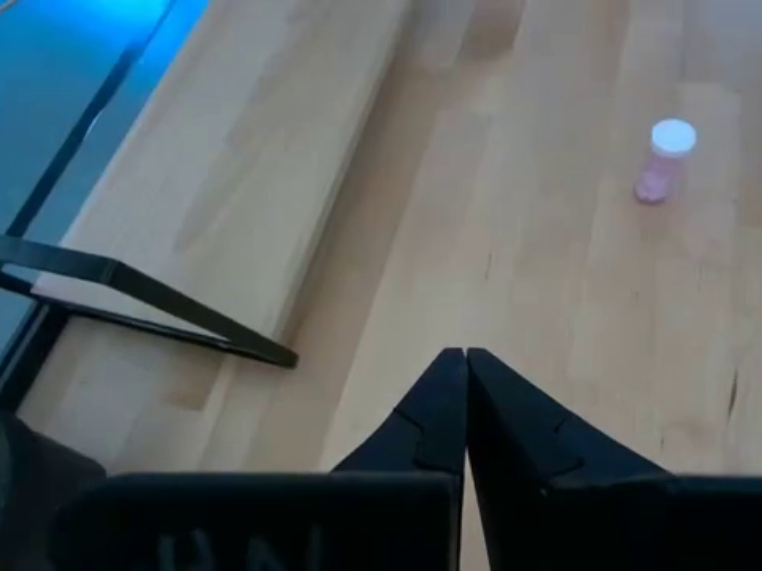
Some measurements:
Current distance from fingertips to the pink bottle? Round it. Approximately 29 cm
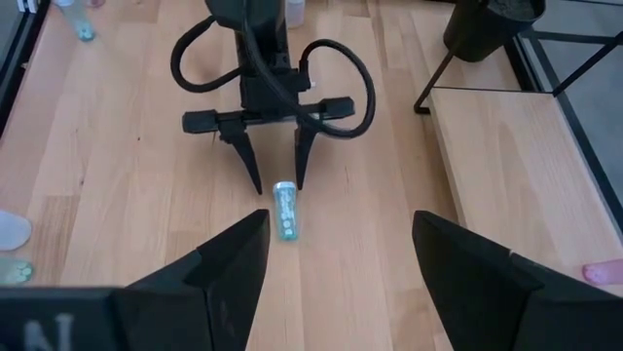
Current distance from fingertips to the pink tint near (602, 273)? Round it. Approximately 39 cm
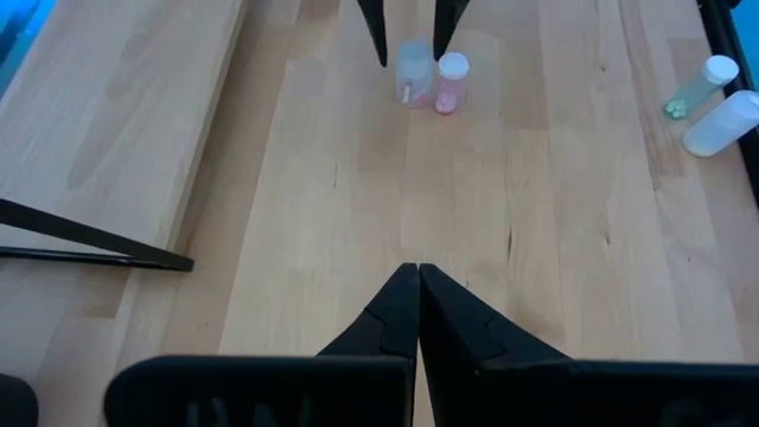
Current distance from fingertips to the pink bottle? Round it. Approximately 28 cm
